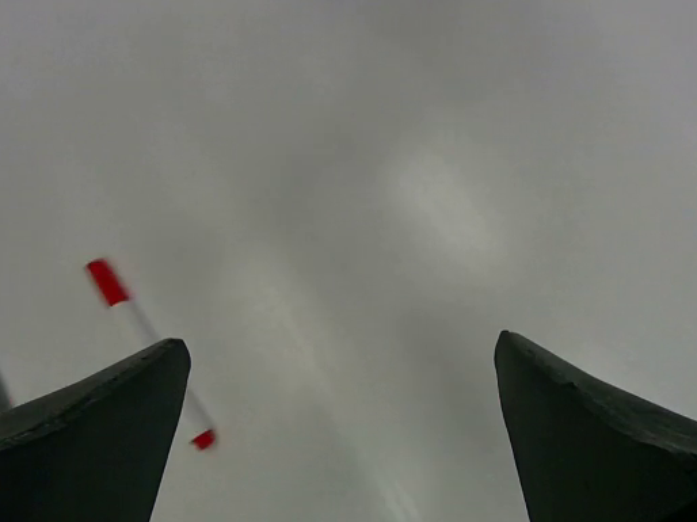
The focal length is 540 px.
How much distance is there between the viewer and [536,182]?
0.844 ft

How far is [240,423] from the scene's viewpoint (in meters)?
0.277

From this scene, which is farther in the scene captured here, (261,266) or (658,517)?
(261,266)

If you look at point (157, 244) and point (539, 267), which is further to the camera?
point (157, 244)

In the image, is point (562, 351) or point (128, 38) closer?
point (562, 351)

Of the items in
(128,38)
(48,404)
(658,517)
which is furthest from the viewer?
(128,38)

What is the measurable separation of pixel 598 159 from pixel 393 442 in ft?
0.549

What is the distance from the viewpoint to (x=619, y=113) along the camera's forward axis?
25.2 centimetres

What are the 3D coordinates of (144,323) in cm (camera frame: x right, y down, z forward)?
(-11.3, 3.5, 29.6)

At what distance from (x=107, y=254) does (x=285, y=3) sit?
172 millimetres

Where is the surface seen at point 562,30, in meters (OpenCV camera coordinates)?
(0.105, -0.113, 0.263)

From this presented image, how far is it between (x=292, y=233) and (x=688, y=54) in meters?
0.209

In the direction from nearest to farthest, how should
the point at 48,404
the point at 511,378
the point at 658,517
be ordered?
the point at 658,517 < the point at 48,404 < the point at 511,378

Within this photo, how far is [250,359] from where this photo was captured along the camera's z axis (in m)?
0.280

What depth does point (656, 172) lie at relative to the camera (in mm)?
245

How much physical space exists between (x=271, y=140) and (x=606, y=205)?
17.2 centimetres

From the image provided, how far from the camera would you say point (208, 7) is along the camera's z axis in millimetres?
311

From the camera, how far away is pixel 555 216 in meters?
0.253

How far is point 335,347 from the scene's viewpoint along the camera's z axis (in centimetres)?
27.0

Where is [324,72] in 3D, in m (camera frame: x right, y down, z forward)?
(-0.013, -0.101, 0.289)

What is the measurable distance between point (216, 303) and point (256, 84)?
0.121 meters

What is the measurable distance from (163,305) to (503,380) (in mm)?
210

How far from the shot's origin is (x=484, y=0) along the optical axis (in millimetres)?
274
